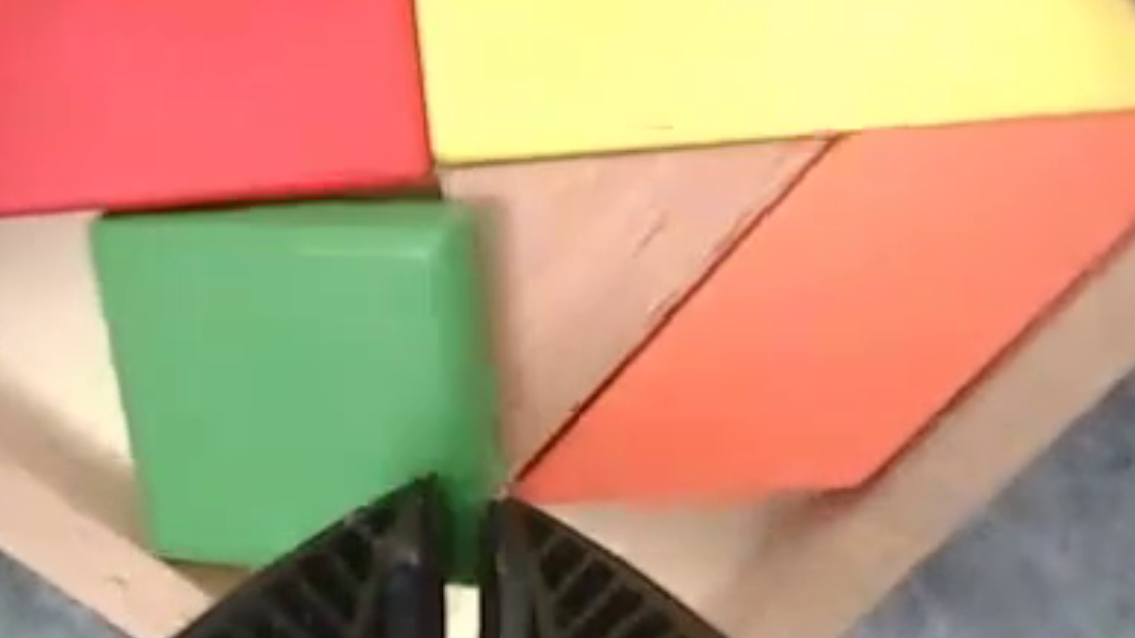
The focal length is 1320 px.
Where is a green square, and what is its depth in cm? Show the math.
Position in the image: (283, 377)
Edge pixels: (123, 407), (495, 380)
Size in the image = √((495 - 123)² + (407 - 380)²) = 373 px
True size ≈ 3.5 cm
Distance = focal length · true size / size in the image = 1320 · 3.5 / 373 = 12.4 cm
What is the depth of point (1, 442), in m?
0.128
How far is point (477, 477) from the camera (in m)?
0.120
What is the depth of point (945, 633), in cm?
14.5
